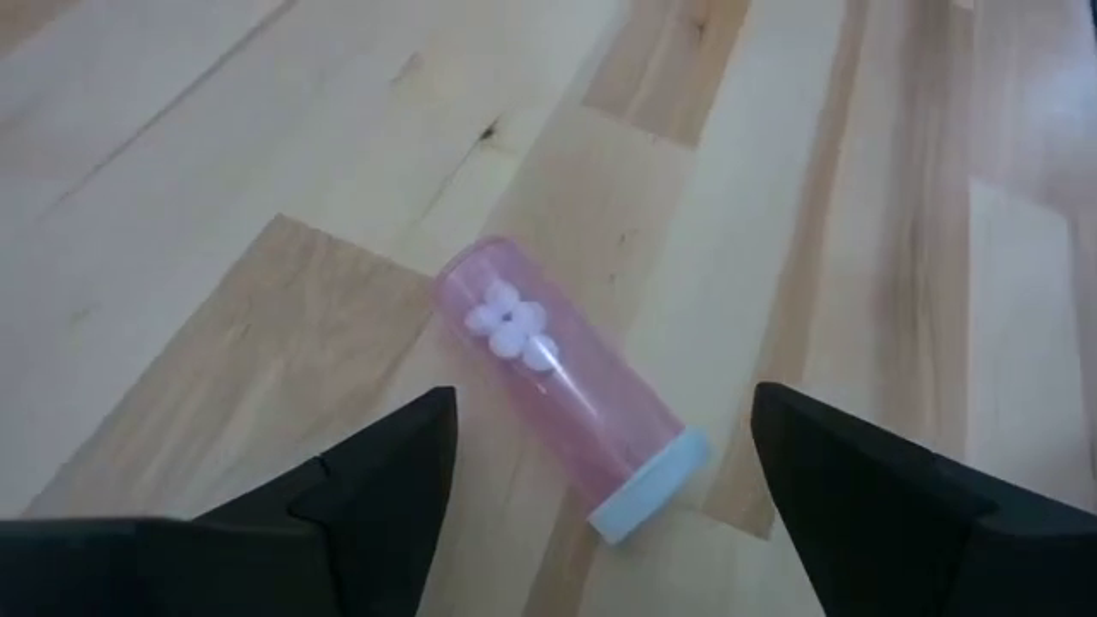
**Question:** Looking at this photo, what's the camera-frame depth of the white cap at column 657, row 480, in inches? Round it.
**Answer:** 4 inches.

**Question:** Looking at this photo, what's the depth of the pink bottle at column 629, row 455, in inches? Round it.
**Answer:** 5 inches.

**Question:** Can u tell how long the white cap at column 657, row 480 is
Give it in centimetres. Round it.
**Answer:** 3 centimetres.

